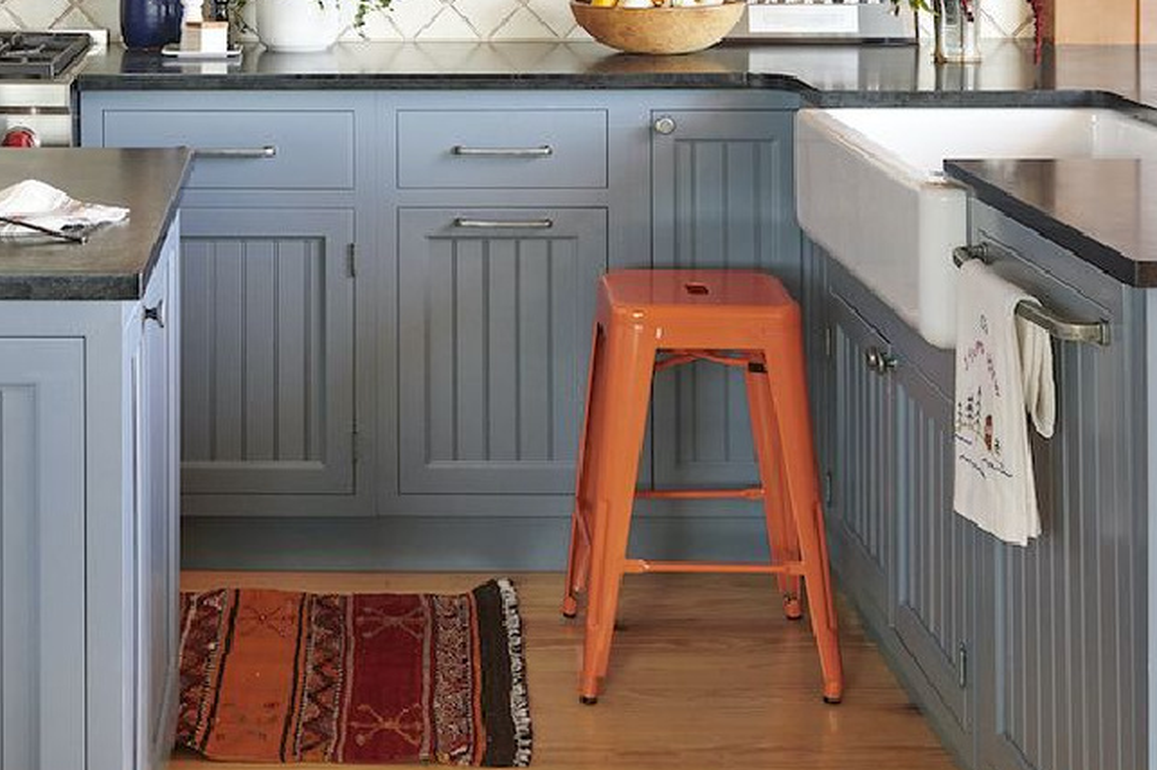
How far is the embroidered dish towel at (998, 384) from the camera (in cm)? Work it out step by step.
Edge pixels: (1004, 278), (1004, 542)
Actual size ≈ 31.2 cm
Size in pixels = 542 - 278 = 264 px
Focal length ≈ 2340 px
Distance = focal length × actual size / size in pixels = 2340 × 31.2 / 264 = 276.5 cm
